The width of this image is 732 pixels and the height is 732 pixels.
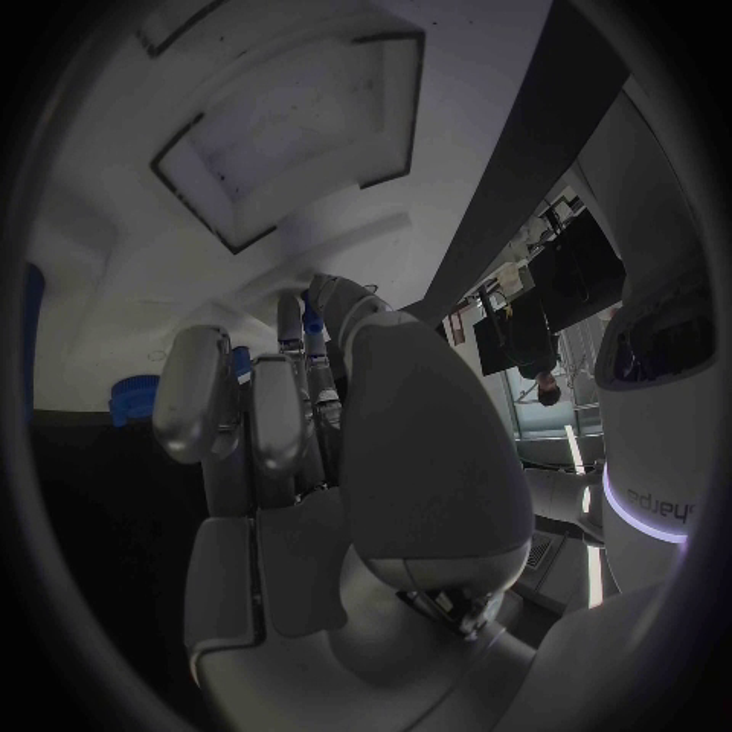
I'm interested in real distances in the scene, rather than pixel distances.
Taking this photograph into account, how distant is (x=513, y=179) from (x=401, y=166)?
0.374ft

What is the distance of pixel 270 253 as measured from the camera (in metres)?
0.092

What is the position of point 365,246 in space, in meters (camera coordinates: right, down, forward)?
(0.002, -0.055, 0.111)

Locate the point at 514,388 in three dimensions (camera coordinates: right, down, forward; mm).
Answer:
(2753, 325, 3079)

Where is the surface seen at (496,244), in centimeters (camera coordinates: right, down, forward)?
(15.7, -11.2, 19.2)

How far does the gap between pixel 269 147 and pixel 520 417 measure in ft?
14.713

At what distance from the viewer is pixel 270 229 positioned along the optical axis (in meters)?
0.060

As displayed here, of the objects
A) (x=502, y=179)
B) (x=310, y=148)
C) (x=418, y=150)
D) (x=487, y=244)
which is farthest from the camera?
(x=487, y=244)

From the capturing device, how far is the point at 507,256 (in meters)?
0.966

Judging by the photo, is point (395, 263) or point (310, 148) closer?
point (310, 148)

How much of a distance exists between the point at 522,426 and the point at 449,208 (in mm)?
4436

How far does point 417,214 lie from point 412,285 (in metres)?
0.104

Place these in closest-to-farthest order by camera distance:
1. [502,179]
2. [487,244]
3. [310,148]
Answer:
[310,148], [502,179], [487,244]

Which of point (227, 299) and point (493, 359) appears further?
point (493, 359)

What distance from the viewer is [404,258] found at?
14.4cm

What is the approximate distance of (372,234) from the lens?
106mm

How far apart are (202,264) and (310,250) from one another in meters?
0.056

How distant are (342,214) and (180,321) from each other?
0.352 ft

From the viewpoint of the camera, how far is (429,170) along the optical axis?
0.081 metres

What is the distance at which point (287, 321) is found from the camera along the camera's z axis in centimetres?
12.8

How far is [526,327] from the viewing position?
1029mm

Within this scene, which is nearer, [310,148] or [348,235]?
[310,148]

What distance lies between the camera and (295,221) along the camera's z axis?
82 mm
